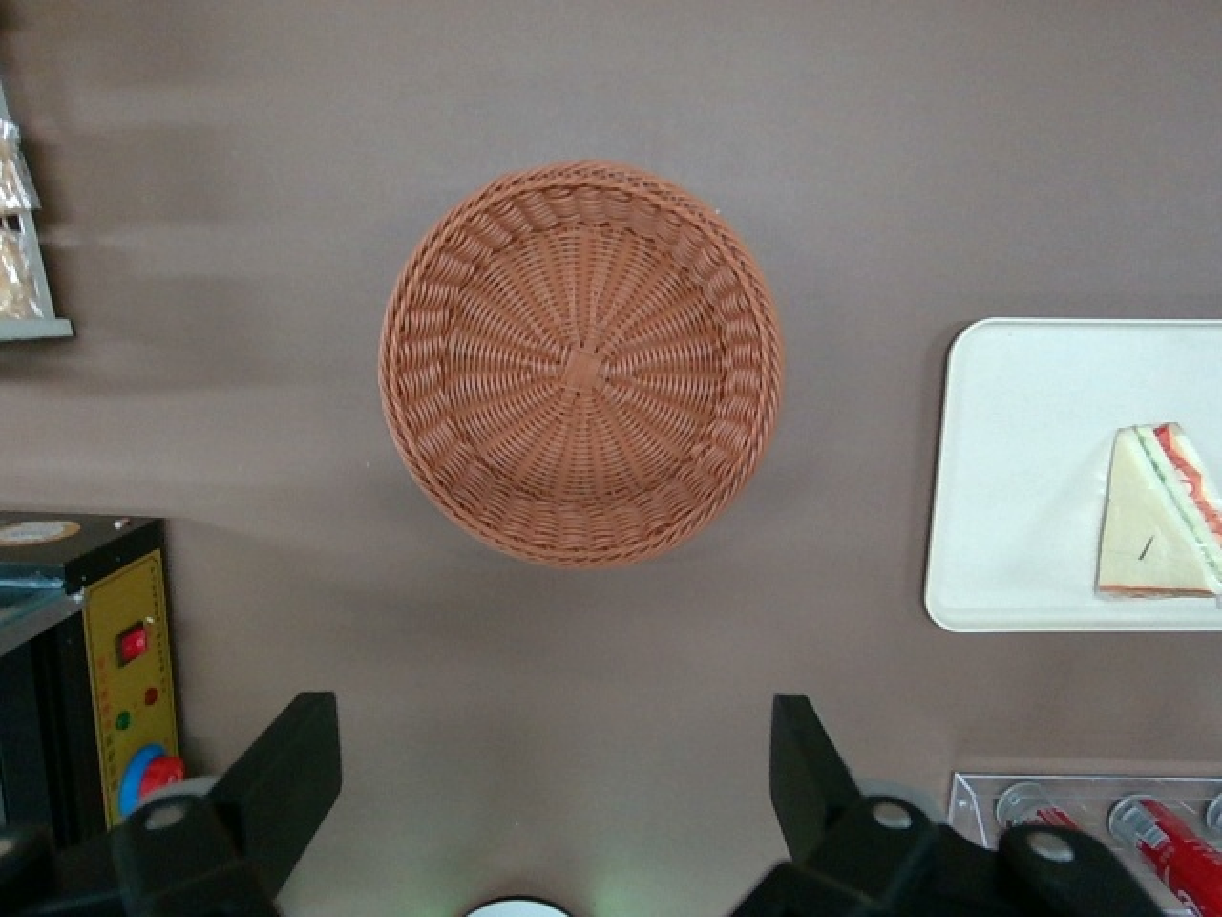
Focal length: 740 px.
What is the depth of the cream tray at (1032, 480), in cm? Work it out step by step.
Actual size ~ 26.8 cm
Opposite edges: (1073, 319), (1073, 629)
Size in pixels = 629 - 319 = 310 px
Distance = focal length * actual size / size in pixels = 740 * 26.8 / 310 = 64.0 cm
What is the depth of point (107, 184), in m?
0.557
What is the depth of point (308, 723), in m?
0.133
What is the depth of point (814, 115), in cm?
55.4
